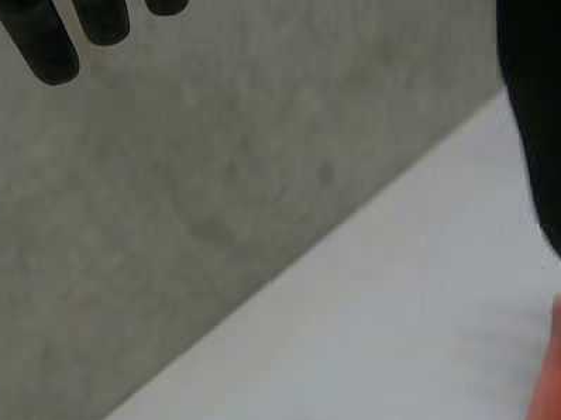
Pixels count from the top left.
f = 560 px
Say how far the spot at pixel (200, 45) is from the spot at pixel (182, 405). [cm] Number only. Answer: 42.7
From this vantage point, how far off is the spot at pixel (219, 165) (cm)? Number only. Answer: 70.3
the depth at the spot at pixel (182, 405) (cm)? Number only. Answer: 55.0
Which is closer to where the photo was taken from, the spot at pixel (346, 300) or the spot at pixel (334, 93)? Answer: spot at pixel (346, 300)
